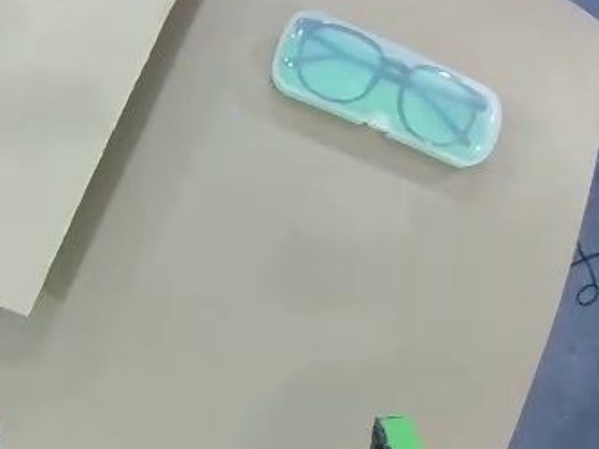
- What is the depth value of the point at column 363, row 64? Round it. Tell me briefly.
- The camera is 0.42 m from the point at column 363, row 64.
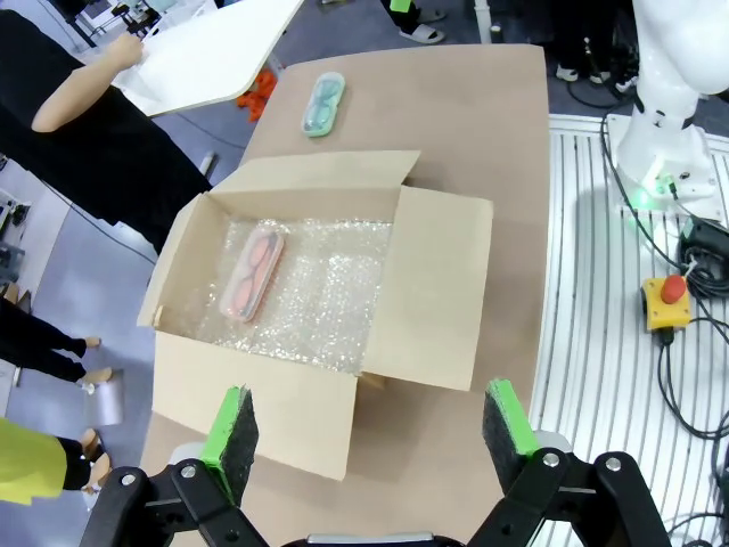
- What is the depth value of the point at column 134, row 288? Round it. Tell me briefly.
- The camera is 2.13 m from the point at column 134, row 288.
